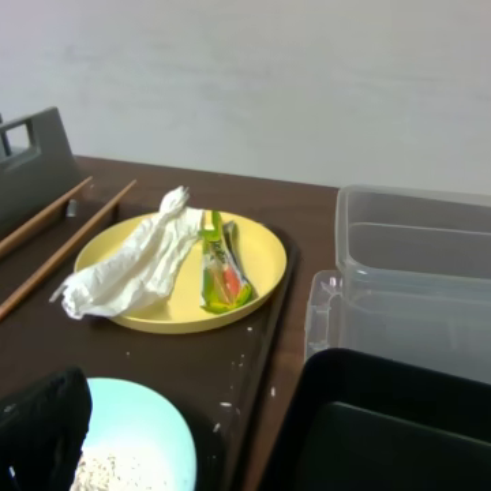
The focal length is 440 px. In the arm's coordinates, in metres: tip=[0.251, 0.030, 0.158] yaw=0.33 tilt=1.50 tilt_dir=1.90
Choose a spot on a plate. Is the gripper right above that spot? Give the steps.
Plate: at (176, 315)
Where the gripper would land: below the image
Error right in the image ≈ -0.098 m
Error up in the image ≈ 0.219 m
Image right, in the arm's axes = (cos(yaw), sin(yaw)) = (cos(0.33), sin(0.33)) = (0.946, 0.324)
Image up, in the arm's axes = (-sin(yaw), cos(yaw)) = (-0.324, 0.946)
Move = error right × image right + error up × image up = -0.098 × (0.946, 0.324) + 0.219 × (-0.324, 0.946) = (-0.164, 0.175) m
New position = tip + move = (0.251, 0.030) + (-0.164, 0.175) = (0.087, 0.205) m
Length of the move = √((-0.164)² + 0.175²) = 0.240 m
Lined up (within 0.02 m)? 0.240 ≥ 0.02, so no
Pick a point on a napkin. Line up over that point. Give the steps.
Napkin: at (119, 285)
Where the gripper would land: below the image
Error right in the image ≈ -0.148 m
Error up in the image ≈ 0.235 m
Image right, in the arm's axes = (cos(yaw), sin(yaw)) = (cos(0.33), sin(0.33)) = (0.946, 0.324)
Image up, in the arm's axes = (-sin(yaw), cos(yaw)) = (-0.324, 0.946)
Move = error right × image right + error up × image up = -0.148 × (0.946, 0.324) + 0.235 × (-0.324, 0.946) = (-0.216, 0.174) m
New position = tip + move = (0.251, 0.030) + (-0.216, 0.174) = (0.035, 0.204) m
Length of the move = √((-0.216)² + 0.174²) = 0.277 m
Lined up before moving (within 0.02 m)? 0.277 ≥ 0.02, so no
